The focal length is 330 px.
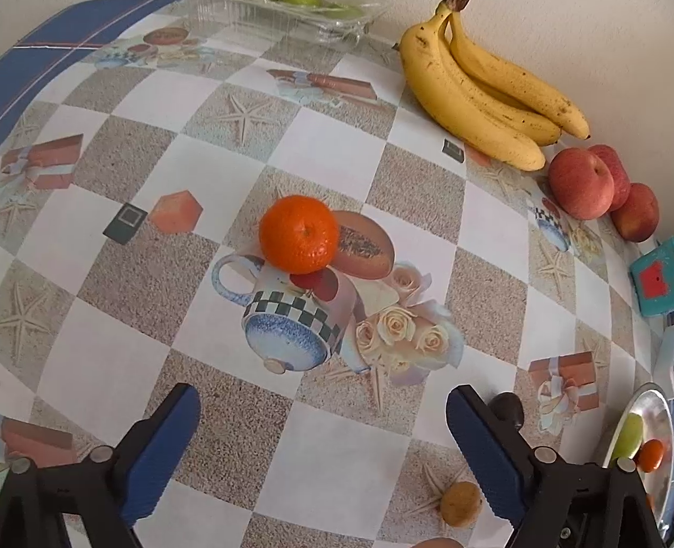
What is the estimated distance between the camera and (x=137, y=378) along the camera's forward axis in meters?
0.130

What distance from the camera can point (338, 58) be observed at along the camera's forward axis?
262 millimetres

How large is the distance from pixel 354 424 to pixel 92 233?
0.591 ft

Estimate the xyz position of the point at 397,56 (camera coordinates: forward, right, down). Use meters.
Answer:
(0.292, 0.068, -0.237)

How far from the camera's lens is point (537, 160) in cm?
23.8

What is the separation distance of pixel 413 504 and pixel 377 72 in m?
0.339

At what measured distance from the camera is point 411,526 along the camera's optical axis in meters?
0.132

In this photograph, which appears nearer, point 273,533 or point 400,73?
point 273,533

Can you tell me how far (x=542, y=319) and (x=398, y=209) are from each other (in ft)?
0.433

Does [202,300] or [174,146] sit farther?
[174,146]

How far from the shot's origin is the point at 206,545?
106mm

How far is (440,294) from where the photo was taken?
0.187m

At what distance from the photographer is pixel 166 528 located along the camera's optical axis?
0.340 ft

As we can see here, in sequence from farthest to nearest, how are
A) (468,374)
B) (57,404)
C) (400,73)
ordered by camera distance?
(400,73), (468,374), (57,404)

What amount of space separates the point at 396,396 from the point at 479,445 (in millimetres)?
79

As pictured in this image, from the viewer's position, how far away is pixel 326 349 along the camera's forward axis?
0.160 metres

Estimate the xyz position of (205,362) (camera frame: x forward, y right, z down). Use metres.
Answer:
(0.142, -0.063, 0.042)
